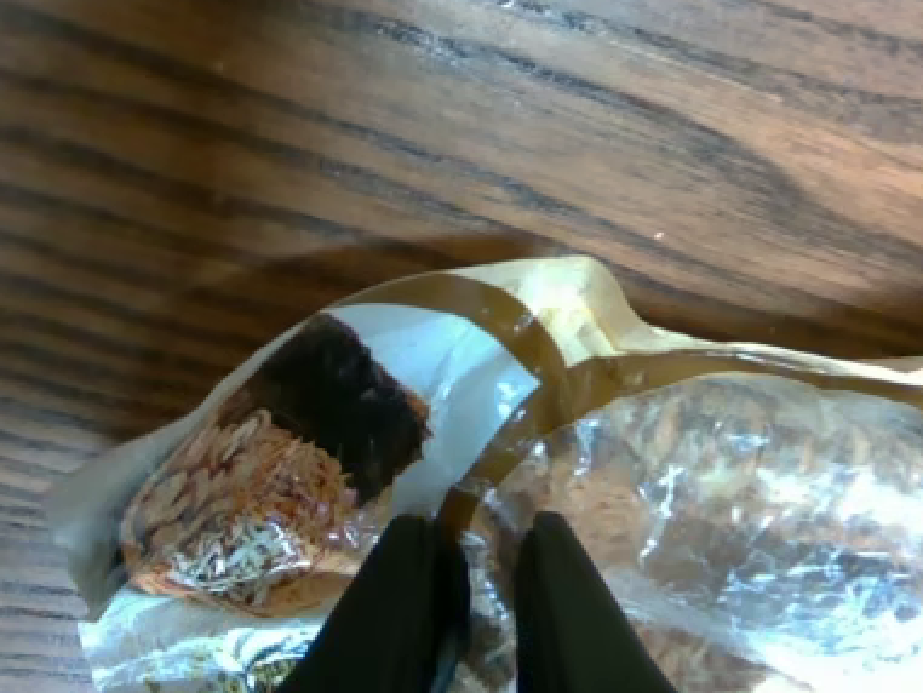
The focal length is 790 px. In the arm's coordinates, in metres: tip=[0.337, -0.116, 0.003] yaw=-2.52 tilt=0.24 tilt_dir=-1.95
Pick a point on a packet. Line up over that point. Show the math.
Packet: at (895, 534)
Where the gripper would land: (451, 559)
Gap right in the picture ≈ 0.058 m
Gap up in the picture ≈ -0.001 m
Picture right, in the arm's axes = (cos(yaw), sin(yaw)) = (cos(-2.52), sin(-2.52)) = (-0.813, -0.582)
Picture up, in the arm's axes = (-sin(yaw), cos(yaw)) = (0.582, -0.813)
Move = gap right * picture right + gap up * picture up = 0.058 * (-0.813, -0.582) + (-0.001) * (0.582, -0.813) = (-0.048, -0.033) m
New position = tip + move = (0.337, -0.116) + (-0.048, -0.033) = (0.289, -0.149) m
Distance to move = sqrt((-0.048)^2 + (-0.033)^2) = 0.058 m
Lined up to begin with (within 0.02 m)? 0.058 >= 0.02, so no
